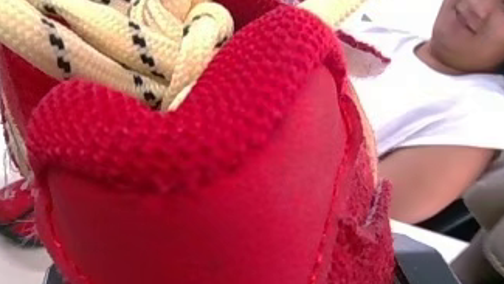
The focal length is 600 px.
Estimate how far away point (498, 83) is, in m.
1.019
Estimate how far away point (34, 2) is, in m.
0.064
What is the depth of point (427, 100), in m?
0.991
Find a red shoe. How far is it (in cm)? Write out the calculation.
Pixel: (13, 204)
Opposite edges: (9, 185), (17, 243)
Size in pixels = sqrt((17 - 9)**2 + (243 - 185)**2) = 59 px
True size ~ 5.2 cm
Depth = focal length * true size / size in pixels = 600 * 5.2 / 59 = 52.9 cm
